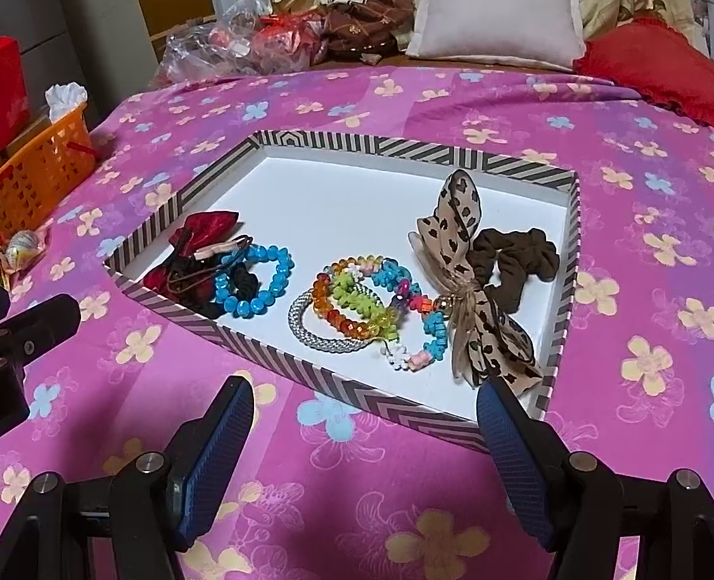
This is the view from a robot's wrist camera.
Depth ordering question: the surface at (629, 379) in front of the surface at (597, 176) relative to the camera? Return a boolean.
True
Guess how far the surface at (569, 476) is from the lens. (in m)
Close to 0.069 m.
Determine whether the surface at (523, 472) is positioned at a distance of less than 0.12 m from the camera. Return a boolean.
True
More than 0.52 m between the camera and the surface at (275, 385)? Return a boolean.
False
